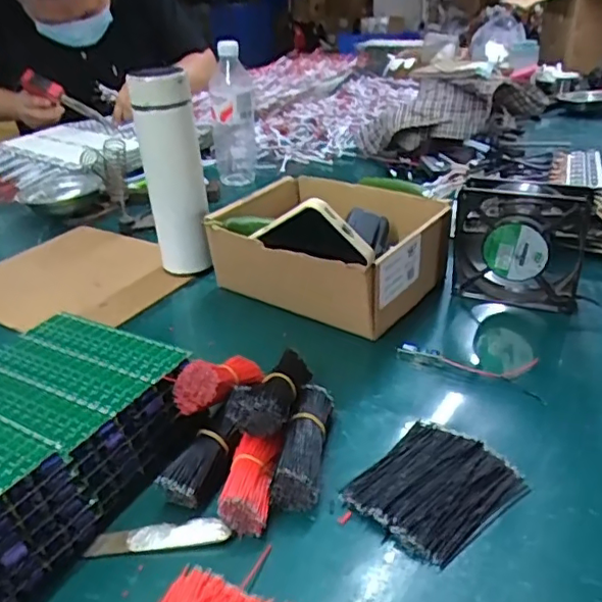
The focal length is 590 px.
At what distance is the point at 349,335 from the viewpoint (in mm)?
577

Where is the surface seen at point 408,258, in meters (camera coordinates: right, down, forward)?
(0.102, -0.040, 0.563)

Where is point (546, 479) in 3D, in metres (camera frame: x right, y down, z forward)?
(0.167, 0.121, 0.402)

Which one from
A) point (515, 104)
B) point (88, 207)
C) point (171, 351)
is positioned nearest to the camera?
point (171, 351)

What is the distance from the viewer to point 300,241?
0.544m

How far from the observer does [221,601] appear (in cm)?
32.9

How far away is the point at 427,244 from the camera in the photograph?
23.24 inches

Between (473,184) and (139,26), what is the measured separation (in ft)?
3.420

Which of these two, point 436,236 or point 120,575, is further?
point 436,236

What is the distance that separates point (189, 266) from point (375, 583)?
44.1 cm

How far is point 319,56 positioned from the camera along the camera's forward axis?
161.4 centimetres

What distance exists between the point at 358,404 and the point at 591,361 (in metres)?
0.208

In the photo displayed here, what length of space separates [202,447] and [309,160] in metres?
0.780

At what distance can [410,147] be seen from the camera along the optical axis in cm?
106.3

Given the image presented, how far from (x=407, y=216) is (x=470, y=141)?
0.369 m

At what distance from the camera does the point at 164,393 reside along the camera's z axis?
43.4 centimetres

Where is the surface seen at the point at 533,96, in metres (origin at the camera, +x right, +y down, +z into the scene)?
(0.396, -0.349, 1.009)

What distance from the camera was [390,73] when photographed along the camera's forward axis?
1.663 meters

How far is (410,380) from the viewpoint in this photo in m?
0.508

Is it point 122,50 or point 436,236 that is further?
point 122,50

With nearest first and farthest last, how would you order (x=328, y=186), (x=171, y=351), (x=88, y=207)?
(x=171, y=351)
(x=328, y=186)
(x=88, y=207)

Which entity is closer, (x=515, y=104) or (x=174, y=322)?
(x=174, y=322)

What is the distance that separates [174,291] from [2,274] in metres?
0.241
